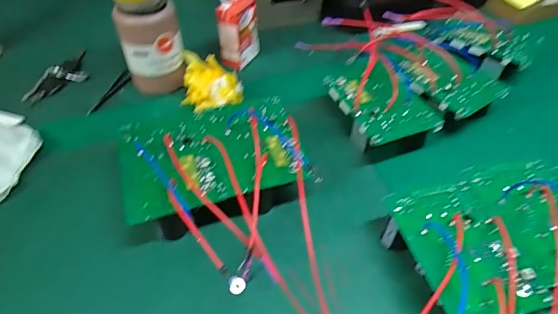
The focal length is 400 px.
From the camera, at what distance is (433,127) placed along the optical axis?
21.21 inches

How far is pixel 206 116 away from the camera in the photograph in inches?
21.62

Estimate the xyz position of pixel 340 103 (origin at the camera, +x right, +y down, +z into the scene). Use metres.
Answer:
(0.091, -0.077, 0.572)

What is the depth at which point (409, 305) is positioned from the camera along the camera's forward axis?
416 millimetres

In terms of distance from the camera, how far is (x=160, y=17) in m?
0.602

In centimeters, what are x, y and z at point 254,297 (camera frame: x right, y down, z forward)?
(-2.5, 14.8, 42.5)

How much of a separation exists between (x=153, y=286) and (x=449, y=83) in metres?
0.499

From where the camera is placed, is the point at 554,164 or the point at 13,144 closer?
the point at 554,164

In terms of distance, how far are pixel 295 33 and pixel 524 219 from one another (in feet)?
1.643

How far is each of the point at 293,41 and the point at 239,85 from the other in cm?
21.2

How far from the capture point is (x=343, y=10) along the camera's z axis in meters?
0.805

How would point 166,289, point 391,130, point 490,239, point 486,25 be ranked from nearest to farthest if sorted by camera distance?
point 490,239, point 166,289, point 391,130, point 486,25

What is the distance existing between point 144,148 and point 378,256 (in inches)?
12.03

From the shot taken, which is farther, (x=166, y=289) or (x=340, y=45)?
(x=340, y=45)

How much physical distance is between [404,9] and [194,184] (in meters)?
0.512

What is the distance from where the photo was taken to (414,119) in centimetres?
54.4

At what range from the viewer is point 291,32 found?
747 mm

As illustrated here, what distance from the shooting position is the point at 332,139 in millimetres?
581

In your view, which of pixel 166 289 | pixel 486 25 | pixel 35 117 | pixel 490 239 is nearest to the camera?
pixel 490 239

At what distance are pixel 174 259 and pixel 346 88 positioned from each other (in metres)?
0.328

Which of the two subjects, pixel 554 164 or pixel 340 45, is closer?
pixel 554 164

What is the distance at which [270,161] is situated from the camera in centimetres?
49.0

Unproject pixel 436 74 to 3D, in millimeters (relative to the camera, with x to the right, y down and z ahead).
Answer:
(247, -129, 609)
